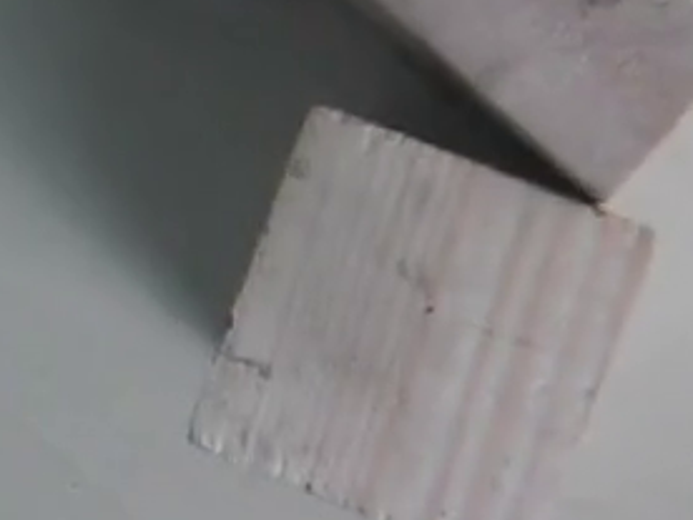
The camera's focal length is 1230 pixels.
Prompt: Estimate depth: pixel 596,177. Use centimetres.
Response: 14.7cm

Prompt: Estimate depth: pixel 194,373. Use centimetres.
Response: 21.7cm

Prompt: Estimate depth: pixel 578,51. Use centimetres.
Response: 14.7cm

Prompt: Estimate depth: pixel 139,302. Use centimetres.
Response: 21.8cm

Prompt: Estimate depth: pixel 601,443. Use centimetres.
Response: 20.6cm

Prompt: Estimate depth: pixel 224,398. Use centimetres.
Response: 16.6cm

